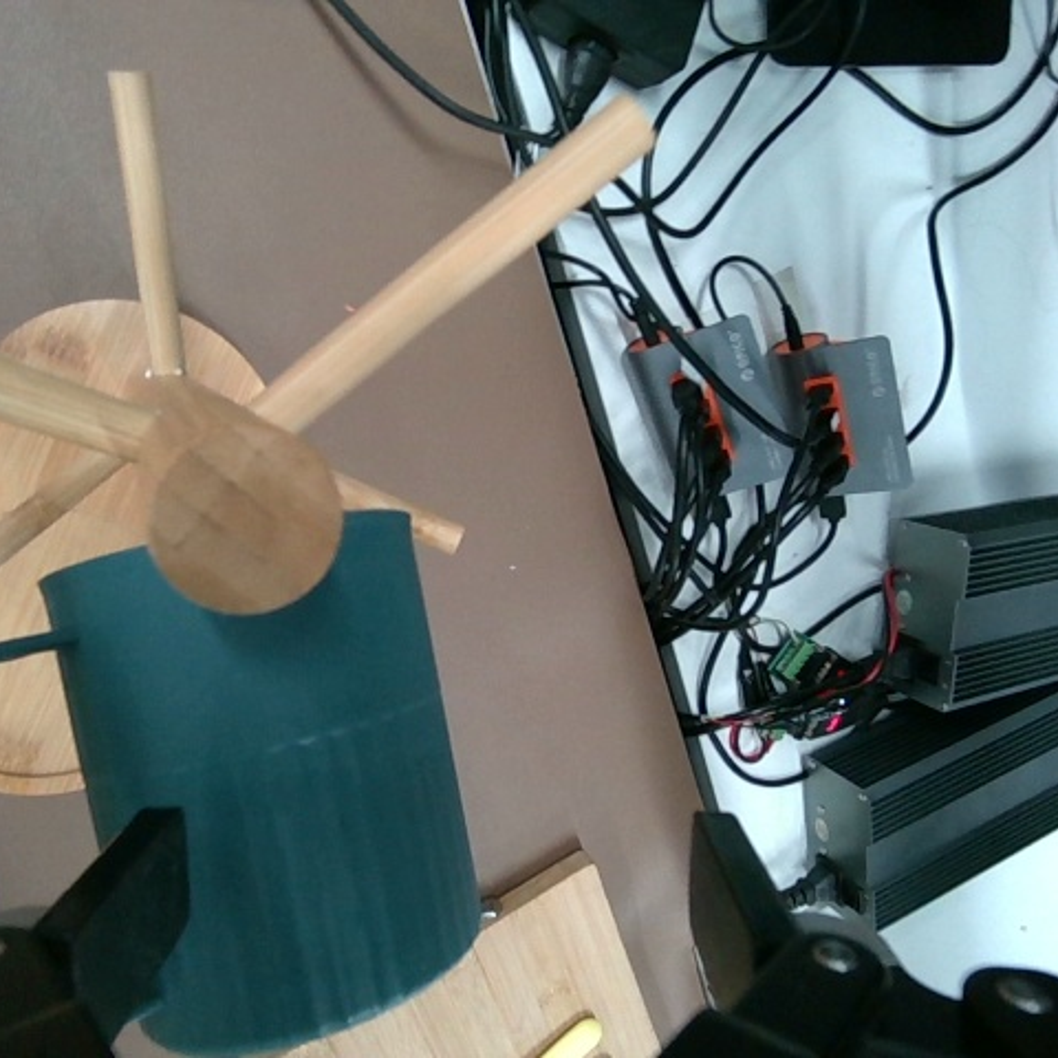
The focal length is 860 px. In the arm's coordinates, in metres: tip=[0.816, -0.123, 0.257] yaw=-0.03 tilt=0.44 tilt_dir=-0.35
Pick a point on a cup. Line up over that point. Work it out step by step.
Cup: pixel (287, 726)
Where the gripper would land: (438, 861)
Error right in the picture ~ -0.026 m
Error up in the picture ~ 0.033 m
Picture right, in the arm's axes = (cos(yaw), sin(yaw)) = (cos(-0.03), sin(-0.03)) = (1.000, -0.030)
Picture up, in the arm's axes = (-sin(yaw), cos(yaw)) = (0.030, 1.000)
Move = error right * picture right + error up * picture up = -0.026 * (1.000, -0.030) + 0.033 * (0.030, 1.000) = (-0.025, 0.034) m
New position = tip + move = (0.816, -0.123) + (-0.025, 0.034) = (0.791, -0.089) m
Length of the move = sqrt((-0.025)**2 + 0.034**2) = 0.042 m
Already lined up (within 0.02 m)? 0.042 >= 0.02, so no
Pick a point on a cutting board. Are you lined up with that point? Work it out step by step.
Cutting board: pixel (545, 968)
Where the gripper would land: (438, 861)
Error right in the picture ~ 0.153 m
Error up in the picture ~ -0.264 m
Picture right, in the arm's axes = (cos(yaw), sin(yaw)) = (cos(-0.03), sin(-0.03)) = (1.000, -0.030)
Picture up, in the arm's axes = (-sin(yaw), cos(yaw)) = (0.030, 1.000)
Move = error right * picture right + error up * picture up = 0.153 * (1.000, -0.030) + (-0.264) * (0.030, 1.000) = (0.145, -0.269) m
New position = tip + move = (0.816, -0.123) + (0.145, -0.269) = (0.961, -0.392) m
Length of the move = sqrt(0.145**2 + (-0.269)**2) = 0.306 m
Lined up (within 0.02 m)? 0.306 >= 0.02, so no
